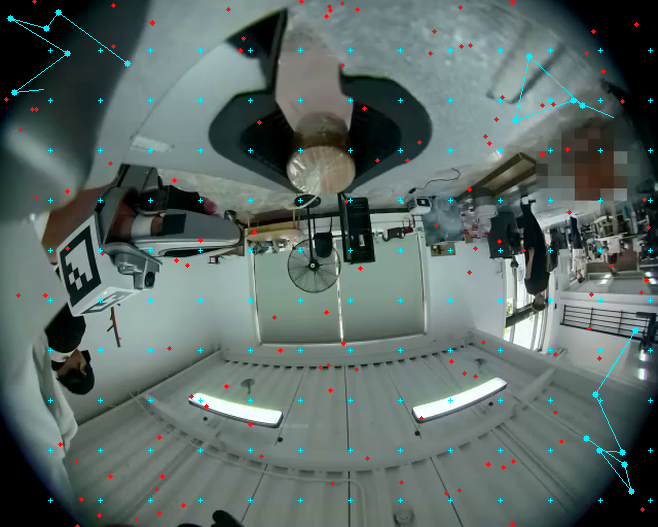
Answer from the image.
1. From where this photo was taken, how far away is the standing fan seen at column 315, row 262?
2.16 m
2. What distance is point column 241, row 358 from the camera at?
2.68 m
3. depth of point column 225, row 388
1.81 m
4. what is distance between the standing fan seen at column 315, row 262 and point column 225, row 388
2.45 m
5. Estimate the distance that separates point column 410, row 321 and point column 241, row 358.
3.52 m
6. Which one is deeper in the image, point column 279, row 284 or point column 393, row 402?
Point column 279, row 284
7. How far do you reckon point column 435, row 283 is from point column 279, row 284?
3.03 m
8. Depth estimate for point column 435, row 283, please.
2.60 m
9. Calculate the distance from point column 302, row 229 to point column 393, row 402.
3.07 m
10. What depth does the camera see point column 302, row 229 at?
2.87 m
